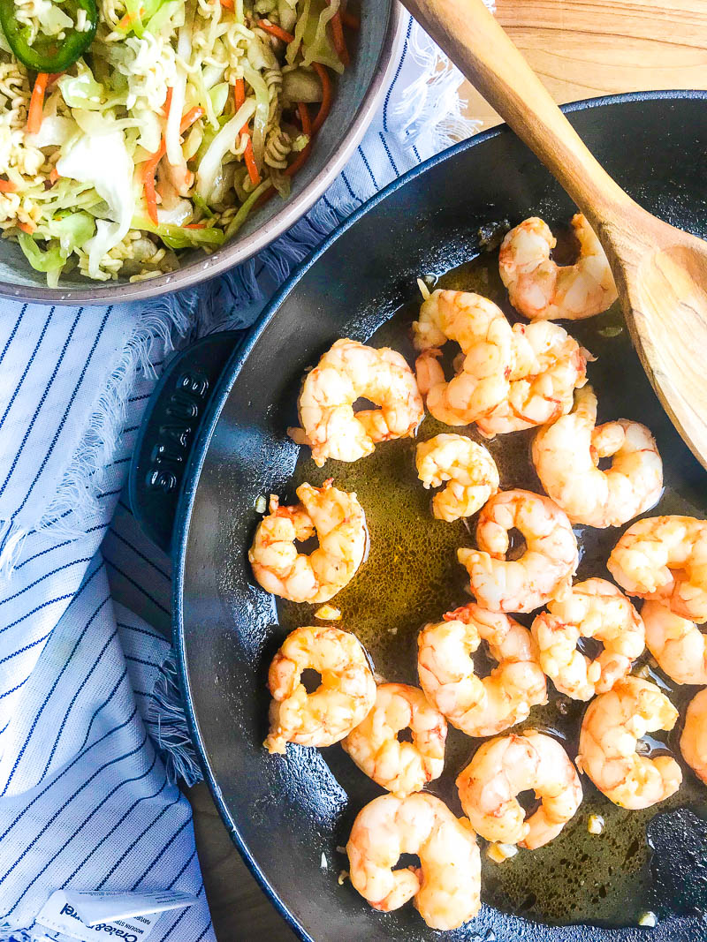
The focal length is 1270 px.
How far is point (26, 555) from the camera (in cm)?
43.2
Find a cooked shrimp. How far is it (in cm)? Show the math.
Location: (582, 471)
Endpoints: (546, 425), (652, 506)
Span in pixels = √((652 - 546)² + (506 - 425)²) = 133 px
Physical span ≈ 4.6 cm
Distance = focal length · physical span / span in pixels = 1270 · 4.6 / 133 = 43.9 cm
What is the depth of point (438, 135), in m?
0.44
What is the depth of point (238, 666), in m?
0.45
